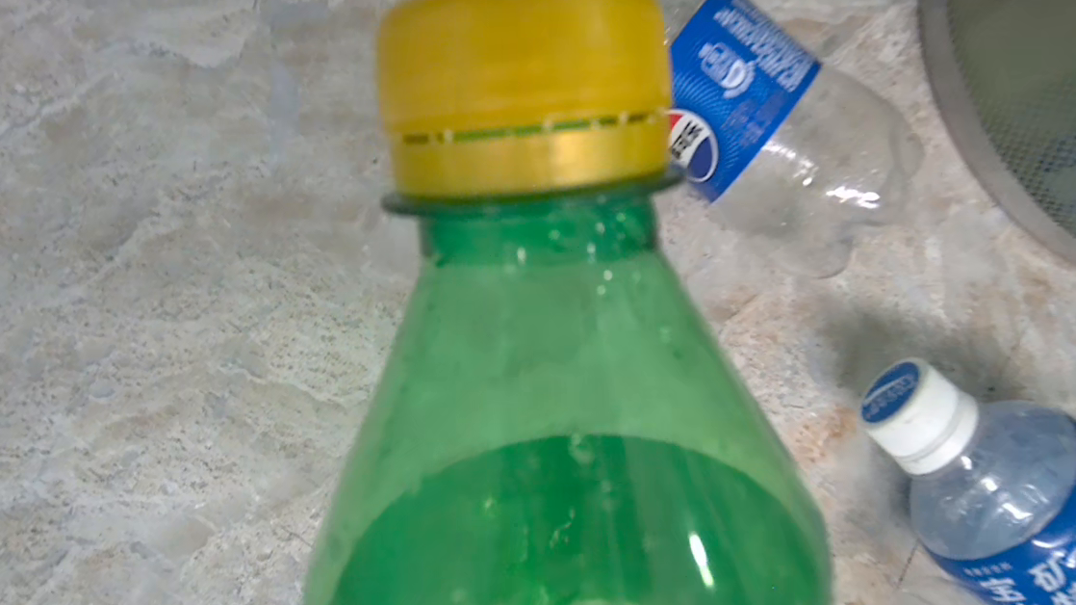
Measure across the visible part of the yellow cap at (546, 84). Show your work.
Actual size ~ 3.1 cm
Edges: (378, 97), (671, 75)
Size in the image = sqrt((671 - 378)**2 + (97 - 75)**2) = 294 px
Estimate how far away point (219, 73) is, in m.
0.233
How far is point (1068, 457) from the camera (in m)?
0.196
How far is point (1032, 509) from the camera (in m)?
0.193
